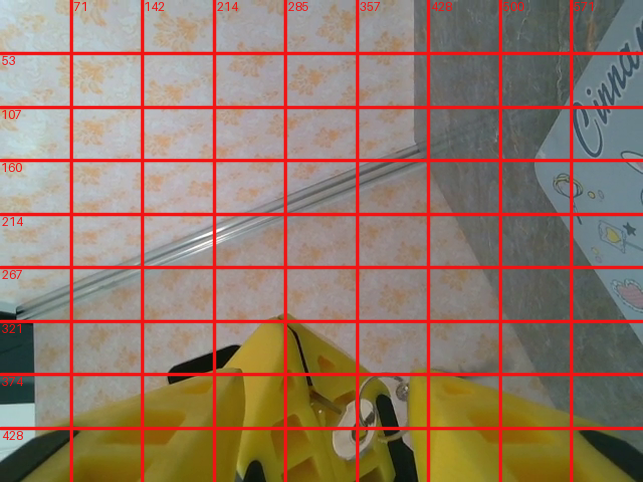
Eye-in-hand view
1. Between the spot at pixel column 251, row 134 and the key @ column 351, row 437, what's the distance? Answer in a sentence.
The direct distance between the spot at pixel column 251, row 134 and the key @ column 351, row 437 works out to 58.7 centimetres.
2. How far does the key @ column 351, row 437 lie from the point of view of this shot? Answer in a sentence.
The key @ column 351, row 437 sits 11.1 centimetres from the camera.
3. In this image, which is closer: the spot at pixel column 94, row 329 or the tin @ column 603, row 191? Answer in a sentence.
Looking at the spot at pixel column 94, row 329 and the tin @ column 603, row 191, what sits nearer the lens is the tin @ column 603, row 191.
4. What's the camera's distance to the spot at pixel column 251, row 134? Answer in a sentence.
The camera sees the spot at pixel column 251, row 134 at a depth of 63.8 centimetres.
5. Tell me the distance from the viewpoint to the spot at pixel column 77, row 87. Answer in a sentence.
The spot at pixel column 77, row 87 has a depth from the camera of 47.1 centimetres.
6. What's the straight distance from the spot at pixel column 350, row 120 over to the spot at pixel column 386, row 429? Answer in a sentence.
The distance from the spot at pixel column 350, row 120 to the spot at pixel column 386, row 429 is 62.0 centimetres.
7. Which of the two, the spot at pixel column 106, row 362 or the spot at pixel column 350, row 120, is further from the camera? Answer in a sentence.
As for the spot at pixel column 106, row 362 and the spot at pixel column 350, row 120, the farther away is the spot at pixel column 106, row 362.
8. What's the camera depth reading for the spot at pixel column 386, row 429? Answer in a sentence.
The depth at the spot at pixel column 386, row 429 is 12.0 centimetres.
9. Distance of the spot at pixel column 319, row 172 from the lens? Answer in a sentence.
Seen from the camera, the spot at pixel column 319, row 172 lies at a depth of 79.2 centimetres.
